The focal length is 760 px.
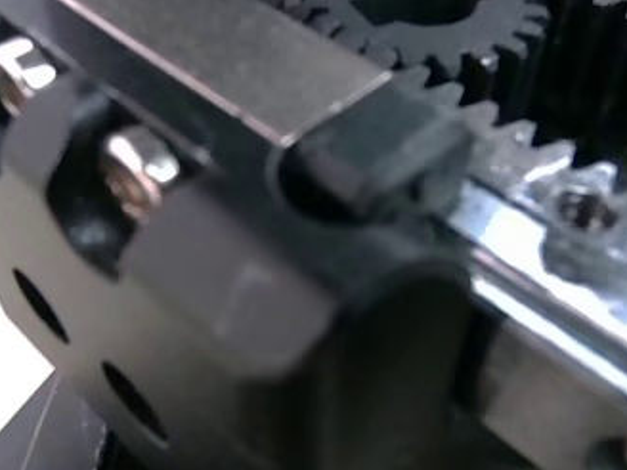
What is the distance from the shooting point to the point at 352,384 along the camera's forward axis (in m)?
0.039

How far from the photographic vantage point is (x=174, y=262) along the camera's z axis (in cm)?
3.9

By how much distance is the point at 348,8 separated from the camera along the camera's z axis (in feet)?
0.185

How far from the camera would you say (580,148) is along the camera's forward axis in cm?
6.2

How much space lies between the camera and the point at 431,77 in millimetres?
53

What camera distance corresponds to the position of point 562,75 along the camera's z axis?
0.061 metres

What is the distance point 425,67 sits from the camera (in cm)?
5.1
